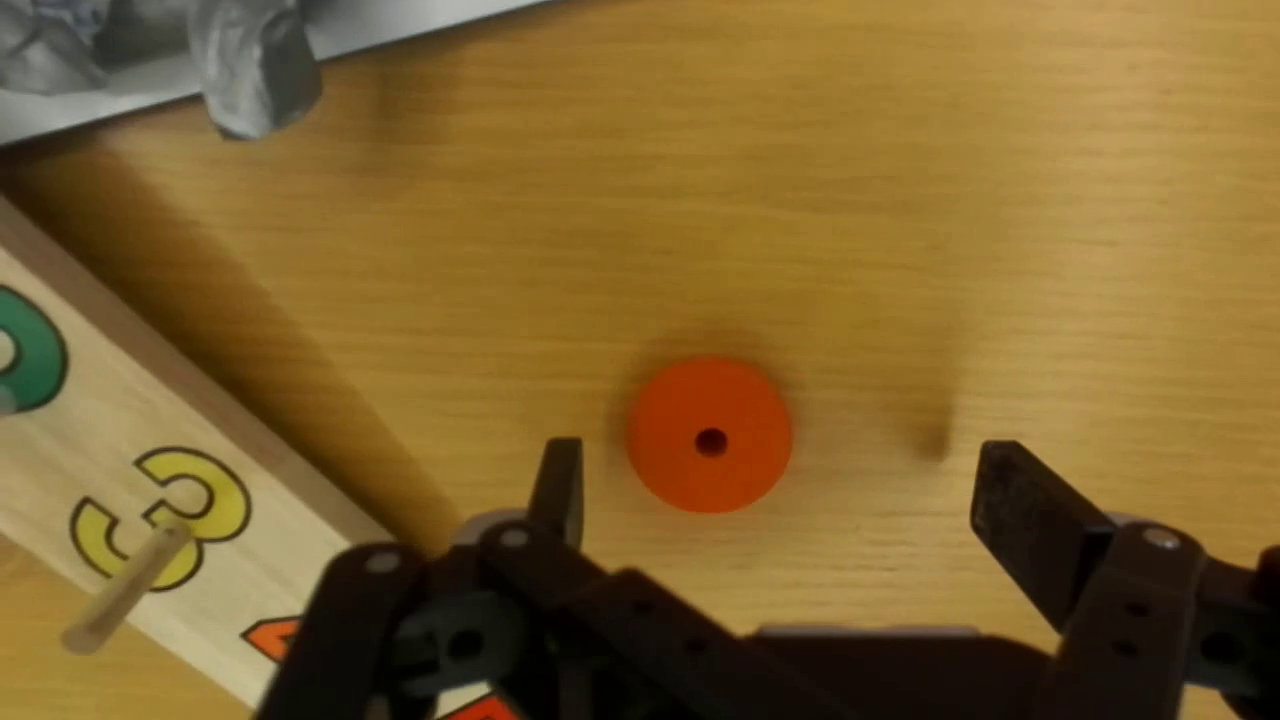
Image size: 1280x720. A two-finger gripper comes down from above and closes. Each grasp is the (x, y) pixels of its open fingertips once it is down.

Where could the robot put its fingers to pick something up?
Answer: [[584, 449], [830, 403]]

